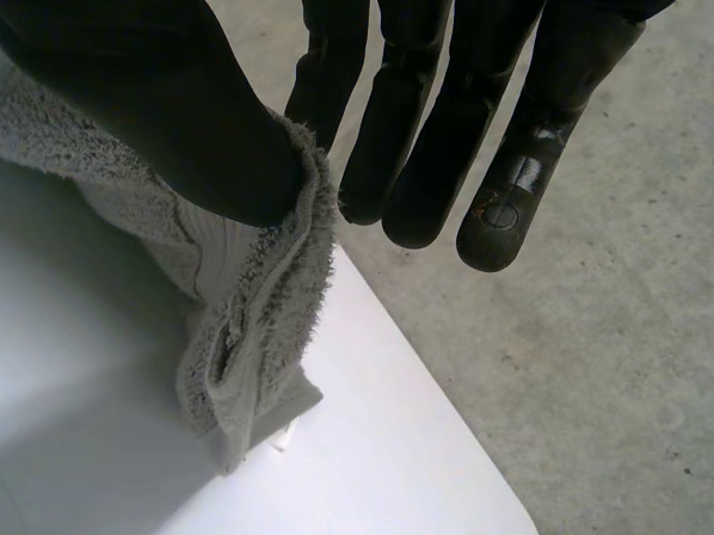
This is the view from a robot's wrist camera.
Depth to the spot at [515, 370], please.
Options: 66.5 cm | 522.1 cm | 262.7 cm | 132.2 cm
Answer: 66.5 cm
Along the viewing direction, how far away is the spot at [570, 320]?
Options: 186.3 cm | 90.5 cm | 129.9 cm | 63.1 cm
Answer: 63.1 cm
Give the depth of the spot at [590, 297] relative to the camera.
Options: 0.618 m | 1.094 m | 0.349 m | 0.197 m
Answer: 0.618 m
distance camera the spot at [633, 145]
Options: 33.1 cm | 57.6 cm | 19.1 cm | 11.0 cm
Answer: 57.6 cm
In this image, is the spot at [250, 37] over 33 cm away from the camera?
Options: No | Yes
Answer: Yes
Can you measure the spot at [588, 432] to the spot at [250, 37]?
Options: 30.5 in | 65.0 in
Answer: 30.5 in
